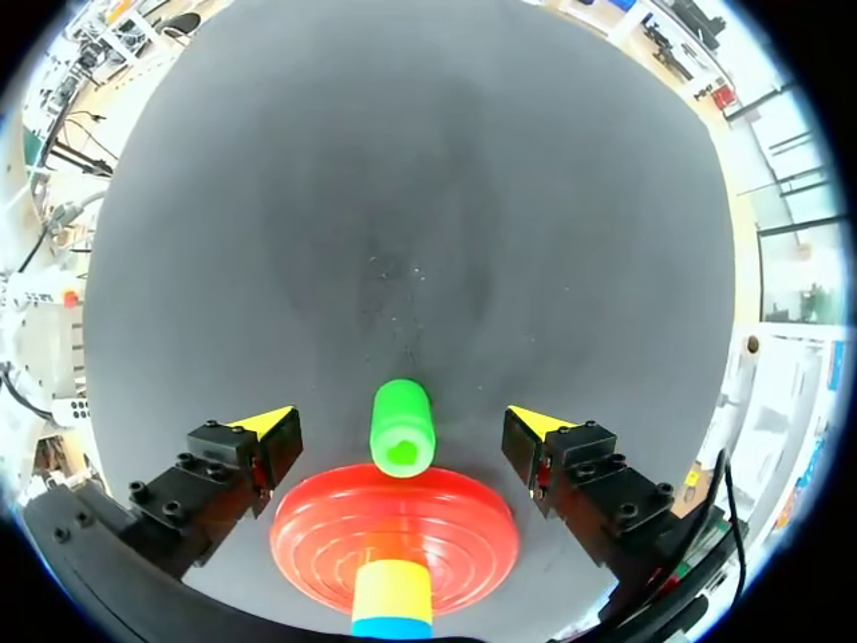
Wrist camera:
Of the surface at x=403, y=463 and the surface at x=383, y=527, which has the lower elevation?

The surface at x=383, y=527.

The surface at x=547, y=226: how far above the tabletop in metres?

Roughly 0.000 m.

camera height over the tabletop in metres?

Roughly 0.141 m.

